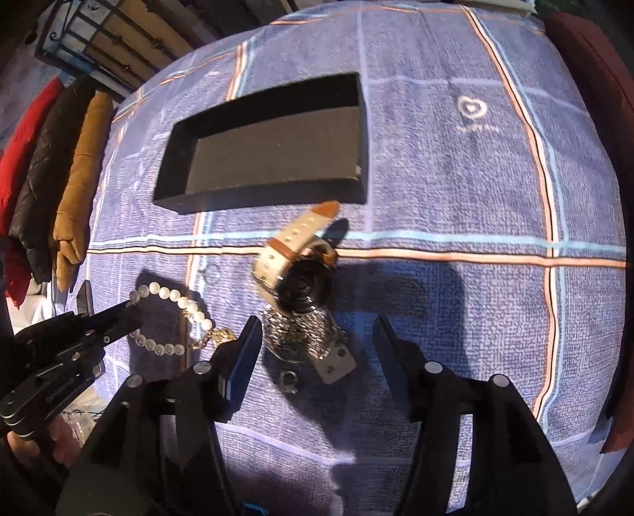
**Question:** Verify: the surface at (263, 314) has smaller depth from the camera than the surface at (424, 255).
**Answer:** no

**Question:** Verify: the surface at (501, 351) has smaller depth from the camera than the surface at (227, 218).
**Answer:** yes

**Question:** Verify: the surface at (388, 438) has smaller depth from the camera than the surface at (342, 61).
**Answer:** yes

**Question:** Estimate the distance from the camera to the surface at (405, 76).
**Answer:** 0.174 m

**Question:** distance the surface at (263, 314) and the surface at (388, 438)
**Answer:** 0.134 m

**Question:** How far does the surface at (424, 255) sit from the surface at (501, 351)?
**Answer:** 0.088 m

